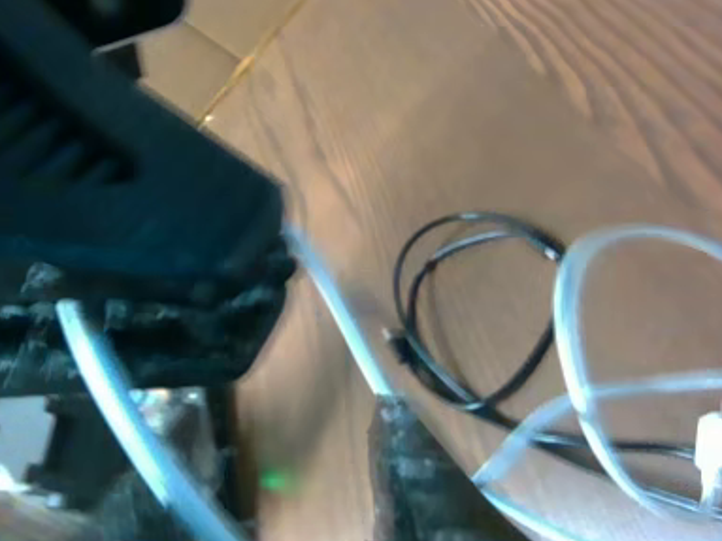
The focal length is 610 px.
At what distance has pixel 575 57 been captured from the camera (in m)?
0.44

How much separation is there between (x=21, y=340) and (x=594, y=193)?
14.78 inches

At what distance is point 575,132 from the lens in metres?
0.41

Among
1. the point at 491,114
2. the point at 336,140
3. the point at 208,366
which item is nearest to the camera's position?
the point at 208,366

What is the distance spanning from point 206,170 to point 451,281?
0.39 metres

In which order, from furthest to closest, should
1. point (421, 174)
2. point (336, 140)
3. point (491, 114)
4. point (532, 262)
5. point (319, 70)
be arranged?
point (319, 70) → point (336, 140) → point (421, 174) → point (491, 114) → point (532, 262)

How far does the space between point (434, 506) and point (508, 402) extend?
31.6cm

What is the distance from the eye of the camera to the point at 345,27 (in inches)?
27.32

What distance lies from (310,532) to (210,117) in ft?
2.10

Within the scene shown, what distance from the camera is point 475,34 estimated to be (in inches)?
20.57

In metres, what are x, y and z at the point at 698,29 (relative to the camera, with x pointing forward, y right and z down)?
(0.380, 0.196, -0.143)

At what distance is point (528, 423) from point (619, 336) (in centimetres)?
6.8

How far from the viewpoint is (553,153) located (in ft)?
1.37

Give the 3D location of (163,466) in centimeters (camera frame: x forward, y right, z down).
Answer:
(7.5, -2.5, 2.5)

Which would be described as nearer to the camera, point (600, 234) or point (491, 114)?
point (600, 234)

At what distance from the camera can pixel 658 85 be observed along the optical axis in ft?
1.26

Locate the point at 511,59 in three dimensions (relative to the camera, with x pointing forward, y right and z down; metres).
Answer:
(0.481, 0.114, -0.163)

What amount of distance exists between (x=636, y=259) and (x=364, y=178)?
261mm

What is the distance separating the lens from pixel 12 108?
0.191ft

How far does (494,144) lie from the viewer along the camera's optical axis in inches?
18.07

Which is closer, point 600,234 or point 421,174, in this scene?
point 600,234

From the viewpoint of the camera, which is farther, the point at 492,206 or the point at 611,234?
the point at 492,206

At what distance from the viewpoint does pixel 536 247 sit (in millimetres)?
400
